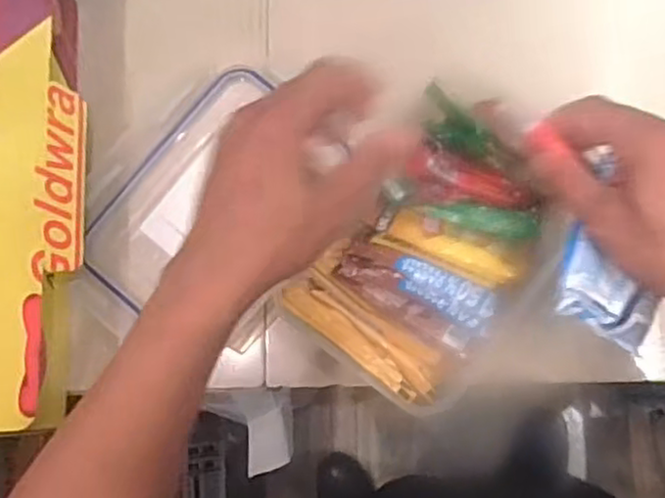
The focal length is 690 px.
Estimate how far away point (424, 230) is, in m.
0.432
